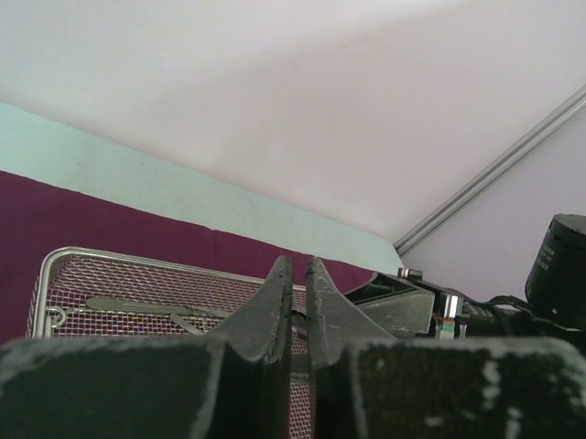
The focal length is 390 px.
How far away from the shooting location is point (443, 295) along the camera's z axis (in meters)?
0.206

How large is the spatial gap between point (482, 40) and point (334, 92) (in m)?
0.255

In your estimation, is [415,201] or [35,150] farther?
[415,201]

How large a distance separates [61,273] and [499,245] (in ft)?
2.611

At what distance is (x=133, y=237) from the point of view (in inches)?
18.79

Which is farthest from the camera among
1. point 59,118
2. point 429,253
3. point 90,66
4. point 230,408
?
point 429,253

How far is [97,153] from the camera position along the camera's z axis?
535mm

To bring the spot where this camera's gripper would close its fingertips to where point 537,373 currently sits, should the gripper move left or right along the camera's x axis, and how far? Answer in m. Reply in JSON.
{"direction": "right", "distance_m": 0.017}

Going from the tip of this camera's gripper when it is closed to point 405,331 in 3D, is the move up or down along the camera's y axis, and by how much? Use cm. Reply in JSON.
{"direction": "down", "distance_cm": 3.9}

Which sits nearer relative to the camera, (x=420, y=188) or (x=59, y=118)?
(x=59, y=118)

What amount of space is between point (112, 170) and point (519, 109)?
742 millimetres

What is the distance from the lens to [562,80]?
736 millimetres

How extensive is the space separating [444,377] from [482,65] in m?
0.752

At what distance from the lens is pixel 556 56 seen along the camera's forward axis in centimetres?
68.8

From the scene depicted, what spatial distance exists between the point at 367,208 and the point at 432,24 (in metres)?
0.394

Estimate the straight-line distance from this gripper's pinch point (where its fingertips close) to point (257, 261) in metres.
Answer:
0.451

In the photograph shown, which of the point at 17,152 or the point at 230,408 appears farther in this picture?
the point at 17,152

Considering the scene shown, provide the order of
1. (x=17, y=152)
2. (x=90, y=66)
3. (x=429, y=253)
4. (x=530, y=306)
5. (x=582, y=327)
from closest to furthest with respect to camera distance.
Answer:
(x=582, y=327)
(x=530, y=306)
(x=17, y=152)
(x=90, y=66)
(x=429, y=253)

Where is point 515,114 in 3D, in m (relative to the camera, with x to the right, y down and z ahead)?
(0.443, -0.209, 0.766)

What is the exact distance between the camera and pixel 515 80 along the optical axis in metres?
0.700

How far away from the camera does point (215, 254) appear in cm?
54.6

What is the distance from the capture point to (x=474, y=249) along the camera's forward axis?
0.857 metres

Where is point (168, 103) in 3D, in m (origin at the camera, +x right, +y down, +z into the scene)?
(-0.174, -0.163, 0.557)

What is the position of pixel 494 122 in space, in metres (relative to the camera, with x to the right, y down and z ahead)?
(0.401, -0.194, 0.765)

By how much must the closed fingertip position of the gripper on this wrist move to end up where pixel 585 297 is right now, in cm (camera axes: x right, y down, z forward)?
(15.6, 2.4, 5.7)

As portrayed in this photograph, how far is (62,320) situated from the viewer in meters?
0.300

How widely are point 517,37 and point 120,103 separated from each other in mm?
632
